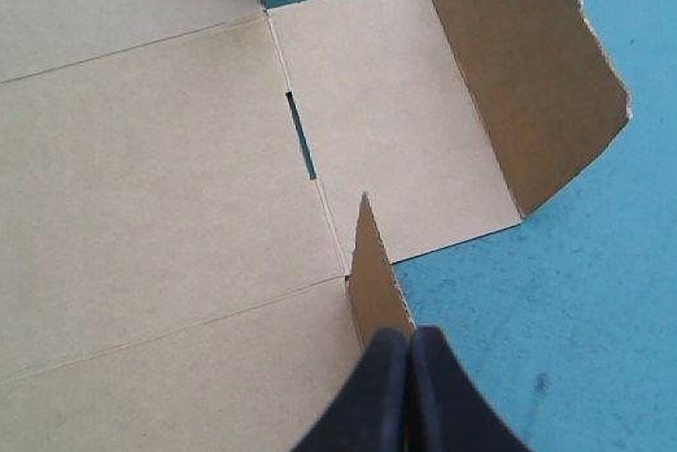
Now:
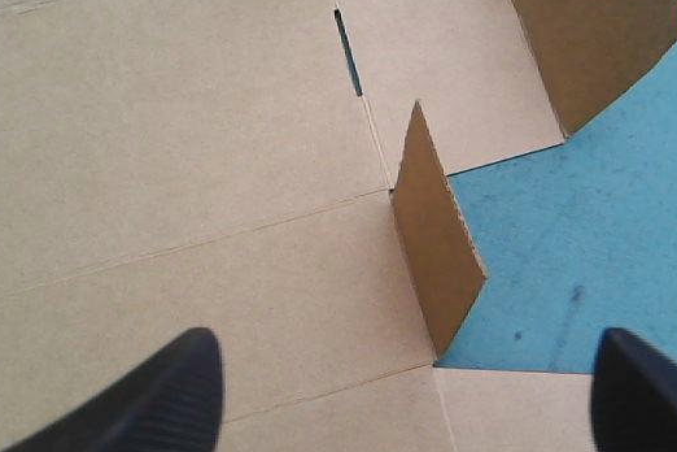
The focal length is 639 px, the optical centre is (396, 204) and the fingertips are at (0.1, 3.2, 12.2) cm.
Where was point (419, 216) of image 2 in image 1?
[371, 307]
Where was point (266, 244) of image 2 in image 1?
[216, 339]
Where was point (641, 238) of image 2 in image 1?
[603, 321]
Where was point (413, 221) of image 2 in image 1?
[365, 312]
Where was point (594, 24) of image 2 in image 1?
[543, 107]
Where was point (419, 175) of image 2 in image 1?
[369, 268]
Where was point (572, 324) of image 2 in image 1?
[537, 415]
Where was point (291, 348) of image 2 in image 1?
out of view
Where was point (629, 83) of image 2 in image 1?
[581, 166]
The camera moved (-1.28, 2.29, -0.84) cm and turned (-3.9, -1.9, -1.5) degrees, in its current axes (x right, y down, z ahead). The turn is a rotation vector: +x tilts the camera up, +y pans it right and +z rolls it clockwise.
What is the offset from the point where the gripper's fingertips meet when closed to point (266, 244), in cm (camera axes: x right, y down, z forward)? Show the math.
Match in image 1: (216, 339)
Lens distortion: small
Corrected for the turn = (216, 339) rotated by (3.9, 1.9, 1.5) degrees = (238, 289)
Disparity in y = 289 − 244 = 45 px
Pixels from centre = 289 − 204 = 85 px
Depth = (focal length × move down − pixels from centre × move ahead) / disparity = (639 × 2.29 − 85 × (-0.84)) / 45 = (1463.31 − (-71.4)) / 45 = 1534.71 / 45 = 34.1 cm
Right of the camera = (x − centre x) × depth / focal length = (266 − 396) × 34.1 / 639 = -6.9 cm
Down from the camera = (y − centre y) × depth / focal length = (244 − 204) × 34.1 / 639 = 2.1 cm
From the fingertips = (right, down, depth) − fingertips = (-6.9, 2.1, 34.1) − (0.1, 3.2, 12.2) = (-7.0, -1.1, 21.9) cm
Between the fingers? no
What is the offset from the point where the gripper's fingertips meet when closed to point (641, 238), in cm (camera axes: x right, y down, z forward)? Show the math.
Match in image 1: (603, 321)
Lens distortion: small
Corrected for the turn = (603, 321) rotated by (3.9, 1.9, 1.5) degrees = (622, 283)
Disparity in y = 283 − 238 = 45 px
Pixels from centre = 283 − 204 = 79 px
Depth = (focal length × move down − pixels from centre × move ahead) / disparity = (639 × 2.29 − 79 × (-0.84)) / 45 = (1463.31 − (-66.36)) / 45 = 1529.67 / 45 = 34.0 cm
Right of the camera = (x − centre x) × depth / focal length = (641 − 396) × 34.0 / 639 = 13.0 cm
Down from the camera = (y − centre y) × depth / focal length = (238 − 204) × 34.0 / 639 = 1.8 cm
From the fingertips = (right, down, depth) − fingertips = (13.0, 1.8, 34.0) − (0.1, 3.2, 12.2) = (12.9, -1.4, 21.8) cm
Between the fingers? no
